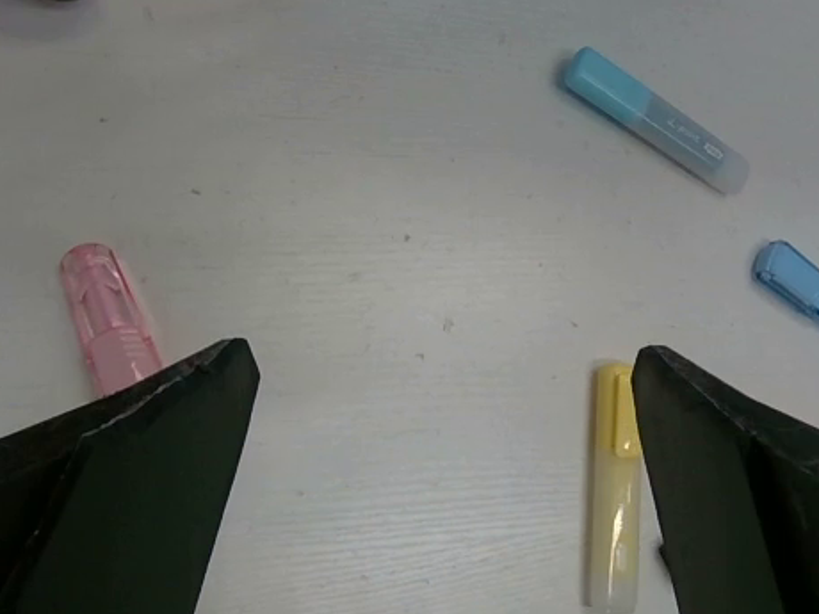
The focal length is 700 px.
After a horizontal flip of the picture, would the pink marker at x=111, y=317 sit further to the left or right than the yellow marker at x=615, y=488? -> right
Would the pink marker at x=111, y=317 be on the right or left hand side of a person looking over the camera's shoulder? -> left
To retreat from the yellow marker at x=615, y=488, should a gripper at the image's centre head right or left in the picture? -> left
